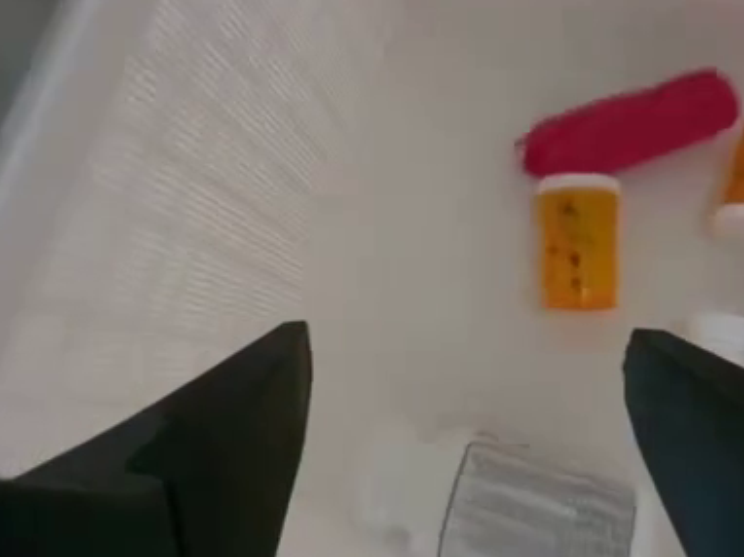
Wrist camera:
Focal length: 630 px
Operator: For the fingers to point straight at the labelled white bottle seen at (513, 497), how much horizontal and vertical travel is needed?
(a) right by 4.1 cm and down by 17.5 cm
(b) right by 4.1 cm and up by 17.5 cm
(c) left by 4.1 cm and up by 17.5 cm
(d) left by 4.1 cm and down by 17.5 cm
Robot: (a)
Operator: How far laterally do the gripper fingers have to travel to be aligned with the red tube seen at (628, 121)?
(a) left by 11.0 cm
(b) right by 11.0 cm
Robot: (b)
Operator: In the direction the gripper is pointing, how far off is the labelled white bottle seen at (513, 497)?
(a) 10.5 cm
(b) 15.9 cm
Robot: (b)
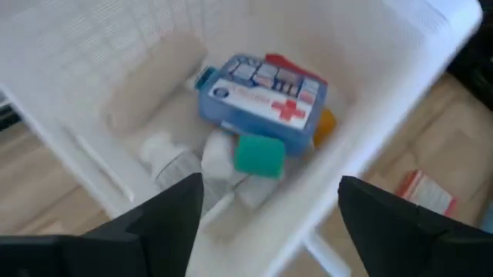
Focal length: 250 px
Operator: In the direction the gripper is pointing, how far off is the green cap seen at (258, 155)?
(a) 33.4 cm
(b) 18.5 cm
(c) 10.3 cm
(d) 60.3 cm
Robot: (b)
